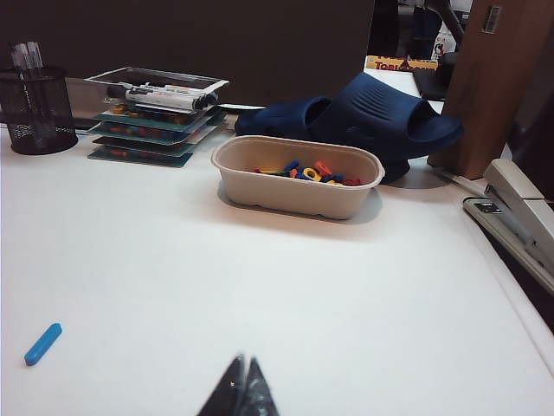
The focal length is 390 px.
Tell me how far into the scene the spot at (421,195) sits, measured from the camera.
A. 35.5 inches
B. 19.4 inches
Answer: B
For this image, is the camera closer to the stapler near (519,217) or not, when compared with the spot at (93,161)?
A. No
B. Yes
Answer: B
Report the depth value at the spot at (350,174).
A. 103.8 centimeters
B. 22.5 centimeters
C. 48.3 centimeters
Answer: C
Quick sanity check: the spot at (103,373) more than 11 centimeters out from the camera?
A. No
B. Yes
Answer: B
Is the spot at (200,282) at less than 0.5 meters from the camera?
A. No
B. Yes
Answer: B
